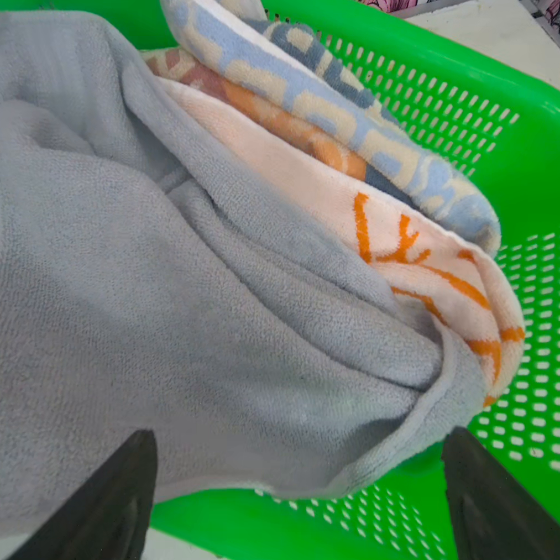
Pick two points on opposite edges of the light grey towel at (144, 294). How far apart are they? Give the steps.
Real span ≈ 22.3 cm
Edge pixels: (114, 28), (168, 497)
Apparent span = √((168 − 114)² + (497 − 28)²) = 472 px
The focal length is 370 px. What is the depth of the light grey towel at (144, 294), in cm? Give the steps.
Distance from the camera = focal length × real span / apparent span = 370 × 22.3 / 472 = 17.5 cm
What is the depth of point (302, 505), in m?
0.148
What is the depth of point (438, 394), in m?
0.164
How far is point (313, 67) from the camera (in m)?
0.224
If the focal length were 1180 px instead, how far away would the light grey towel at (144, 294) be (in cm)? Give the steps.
Distance from the camera = focal length × real span / apparent span = 1180 × 22.3 / 472 = 55.8 cm
